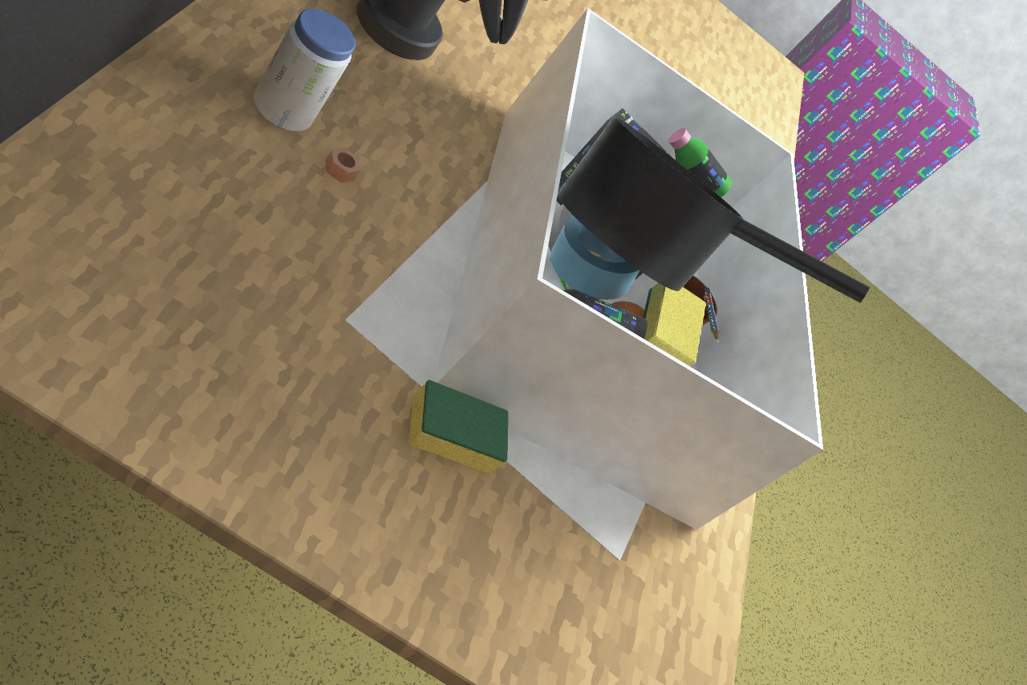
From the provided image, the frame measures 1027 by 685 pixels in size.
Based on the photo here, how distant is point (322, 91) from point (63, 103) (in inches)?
11.61

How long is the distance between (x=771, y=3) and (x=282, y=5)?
106.66 inches

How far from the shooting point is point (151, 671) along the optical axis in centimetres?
174.4

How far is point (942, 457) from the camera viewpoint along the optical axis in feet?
12.29

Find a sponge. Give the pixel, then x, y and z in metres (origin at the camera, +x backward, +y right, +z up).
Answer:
(674, 322), at (-1.268, 0.203, 0.026)

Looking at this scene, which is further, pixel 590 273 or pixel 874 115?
pixel 874 115

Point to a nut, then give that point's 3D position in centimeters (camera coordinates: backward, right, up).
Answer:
(343, 164), at (-130.5, -22.2, 23.1)

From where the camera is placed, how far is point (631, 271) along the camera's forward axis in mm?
1289

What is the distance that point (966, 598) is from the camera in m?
3.31

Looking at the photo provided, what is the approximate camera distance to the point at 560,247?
51.22 inches

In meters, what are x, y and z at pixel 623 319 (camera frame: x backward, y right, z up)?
(-1.186, 0.129, 0.027)

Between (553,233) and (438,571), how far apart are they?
0.54 m

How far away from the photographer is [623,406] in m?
1.15

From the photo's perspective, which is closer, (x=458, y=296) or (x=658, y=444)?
(x=658, y=444)

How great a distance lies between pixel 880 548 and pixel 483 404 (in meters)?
2.44

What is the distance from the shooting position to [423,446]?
1.10 m

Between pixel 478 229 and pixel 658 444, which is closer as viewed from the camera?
pixel 658 444

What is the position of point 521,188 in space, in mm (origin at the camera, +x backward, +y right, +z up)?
(-1273, 10, 196)

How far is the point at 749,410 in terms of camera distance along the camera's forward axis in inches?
44.24
